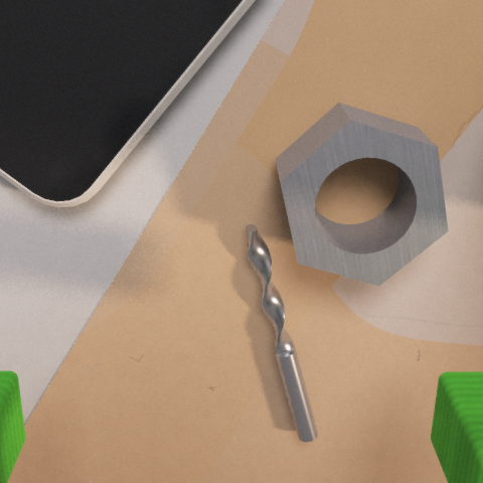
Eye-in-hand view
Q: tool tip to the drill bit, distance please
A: 0.041 meters
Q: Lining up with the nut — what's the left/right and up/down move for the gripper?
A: right 0.033 meters; up 0.022 meters
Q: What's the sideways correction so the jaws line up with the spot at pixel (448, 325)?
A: right 0.054 meters
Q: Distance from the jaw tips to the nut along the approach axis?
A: 0.033 meters
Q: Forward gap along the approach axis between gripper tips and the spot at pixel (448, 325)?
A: 0.042 meters
